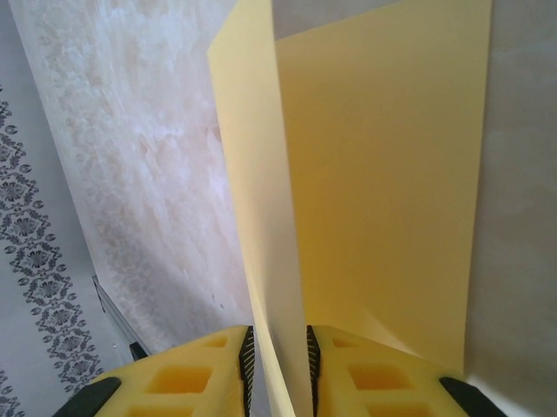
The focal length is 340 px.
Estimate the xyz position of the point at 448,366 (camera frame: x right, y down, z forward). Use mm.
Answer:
(45, 41, 91)

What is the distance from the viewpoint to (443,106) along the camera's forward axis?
7.2cm

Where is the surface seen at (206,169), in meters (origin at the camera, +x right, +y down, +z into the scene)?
(-0.034, -0.020, 0.161)

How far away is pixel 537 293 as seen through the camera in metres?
0.069

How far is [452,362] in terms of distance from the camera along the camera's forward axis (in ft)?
0.292

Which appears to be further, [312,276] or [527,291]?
[312,276]

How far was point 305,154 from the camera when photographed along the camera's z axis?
0.106m

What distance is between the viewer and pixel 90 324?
2.099 ft

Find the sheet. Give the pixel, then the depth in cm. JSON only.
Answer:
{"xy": [383, 174], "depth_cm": 8.8}

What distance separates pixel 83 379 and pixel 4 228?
1.091ft

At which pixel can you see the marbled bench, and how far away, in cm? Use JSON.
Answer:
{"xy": [148, 174], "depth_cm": 22.3}

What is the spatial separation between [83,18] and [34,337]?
0.574 metres

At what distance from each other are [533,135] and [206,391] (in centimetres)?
7.5

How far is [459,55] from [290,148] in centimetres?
5.5

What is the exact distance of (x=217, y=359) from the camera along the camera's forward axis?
0.071 metres

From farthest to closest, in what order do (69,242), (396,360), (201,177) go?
(69,242), (201,177), (396,360)

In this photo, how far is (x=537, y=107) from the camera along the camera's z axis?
6.0 centimetres

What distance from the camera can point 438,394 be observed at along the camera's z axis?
5.8 cm

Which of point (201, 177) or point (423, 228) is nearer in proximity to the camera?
point (423, 228)
